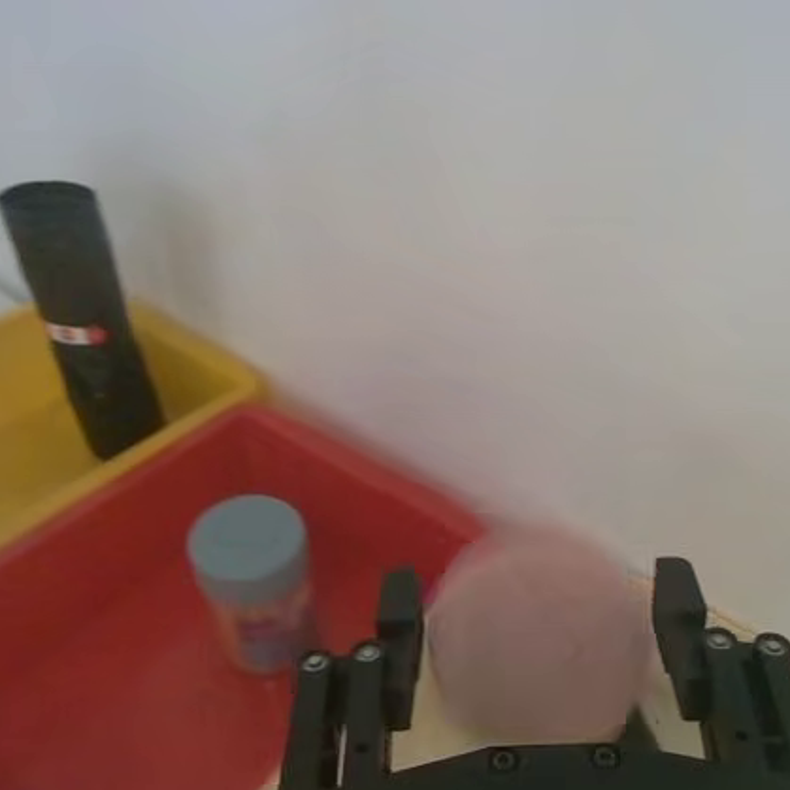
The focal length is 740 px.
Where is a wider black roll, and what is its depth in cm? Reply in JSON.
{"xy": [55, 221], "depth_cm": 35.7}
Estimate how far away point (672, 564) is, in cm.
17.1
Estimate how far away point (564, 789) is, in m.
0.111
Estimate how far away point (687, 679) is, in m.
0.147
